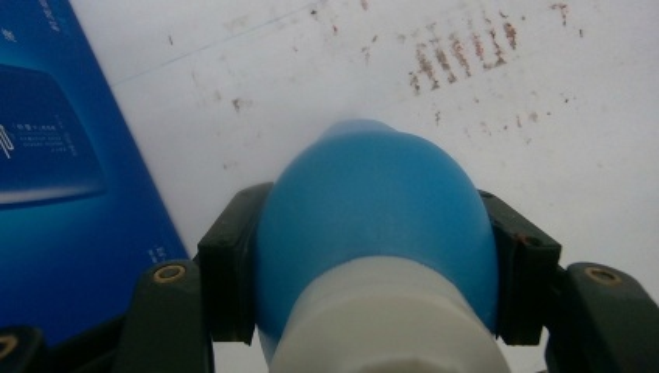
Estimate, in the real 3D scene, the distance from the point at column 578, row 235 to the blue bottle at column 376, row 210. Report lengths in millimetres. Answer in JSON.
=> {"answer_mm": 204}
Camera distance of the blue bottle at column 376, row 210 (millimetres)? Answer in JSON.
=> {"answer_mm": 72}
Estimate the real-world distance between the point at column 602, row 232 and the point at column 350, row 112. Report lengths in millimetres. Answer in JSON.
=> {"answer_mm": 176}
